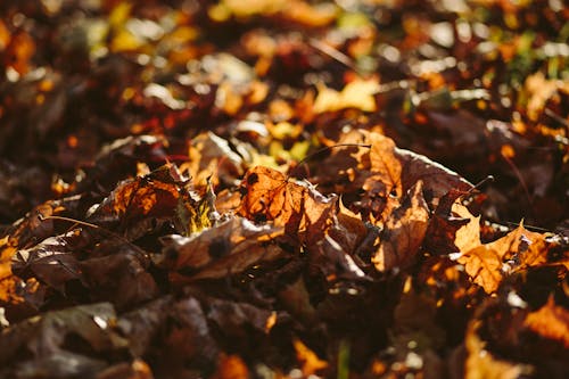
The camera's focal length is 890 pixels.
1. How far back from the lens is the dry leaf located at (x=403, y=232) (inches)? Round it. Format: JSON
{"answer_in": 25}
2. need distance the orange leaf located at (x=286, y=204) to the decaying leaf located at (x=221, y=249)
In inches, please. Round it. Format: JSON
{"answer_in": 3}
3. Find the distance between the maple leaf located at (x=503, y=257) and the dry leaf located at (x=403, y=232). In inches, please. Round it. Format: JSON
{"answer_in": 3}
